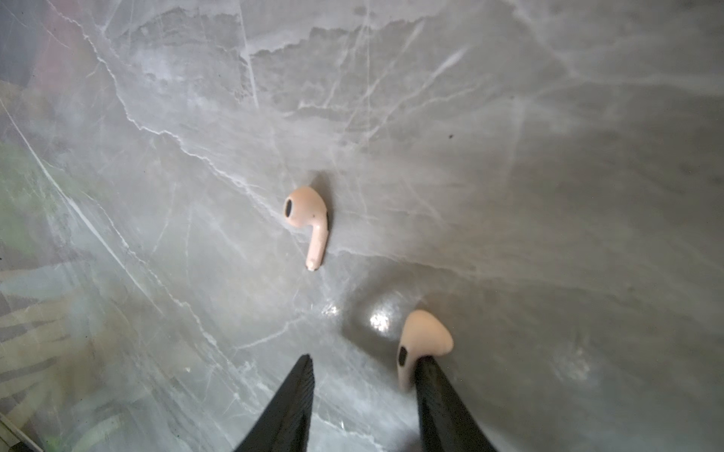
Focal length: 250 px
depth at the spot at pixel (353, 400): 11 centimeters.
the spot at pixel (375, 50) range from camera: 9 centimeters.
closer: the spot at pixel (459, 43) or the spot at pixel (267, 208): The spot at pixel (459, 43).
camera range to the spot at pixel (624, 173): 7 centimeters.
